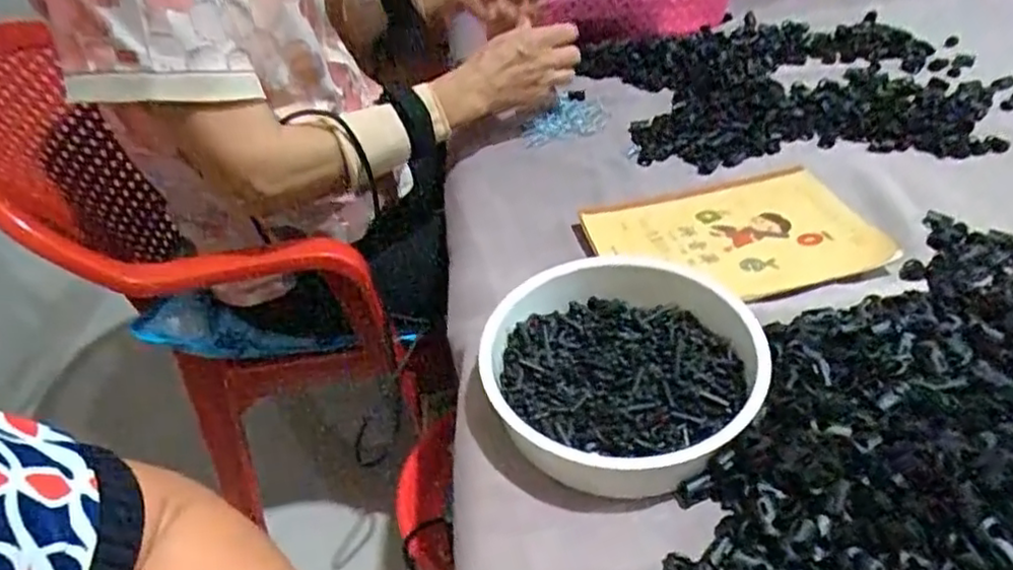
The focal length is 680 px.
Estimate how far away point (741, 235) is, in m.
0.54
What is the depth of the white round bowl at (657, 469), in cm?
41.0
